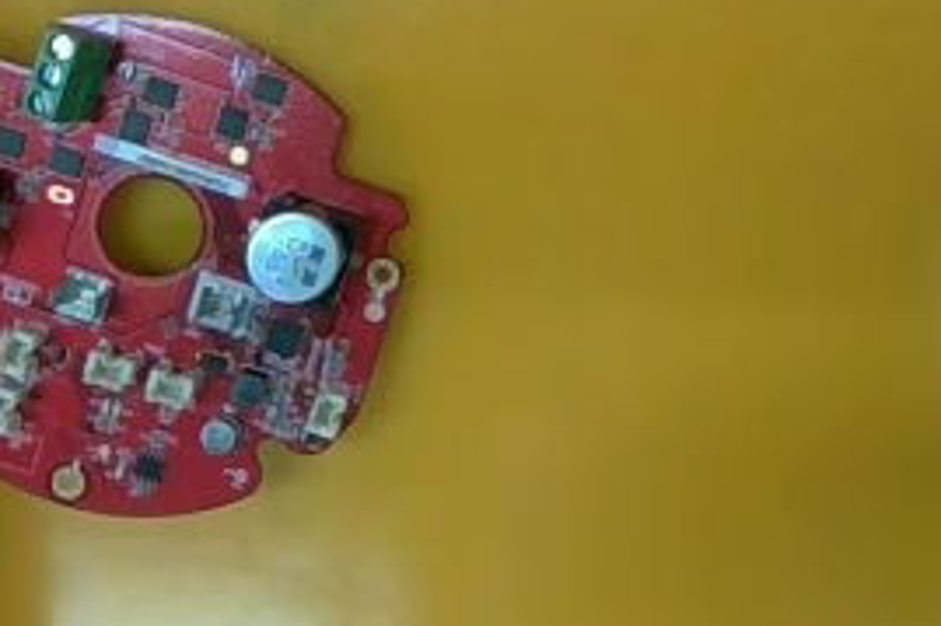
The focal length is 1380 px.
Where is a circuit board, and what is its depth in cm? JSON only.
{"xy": [36, 347], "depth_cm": 24.5}
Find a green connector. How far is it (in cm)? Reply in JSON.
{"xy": [71, 75], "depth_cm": 23.3}
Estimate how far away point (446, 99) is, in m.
0.251
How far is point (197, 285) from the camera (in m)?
0.250
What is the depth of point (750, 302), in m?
0.264
